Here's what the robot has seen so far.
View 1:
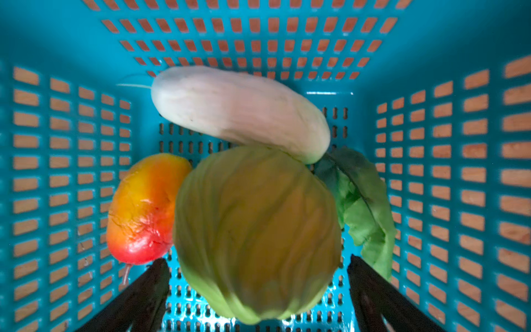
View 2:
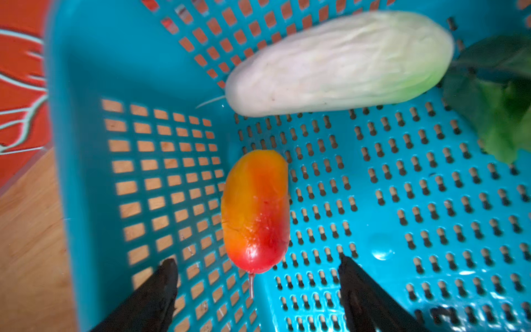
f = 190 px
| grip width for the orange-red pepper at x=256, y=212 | 1.8 inches |
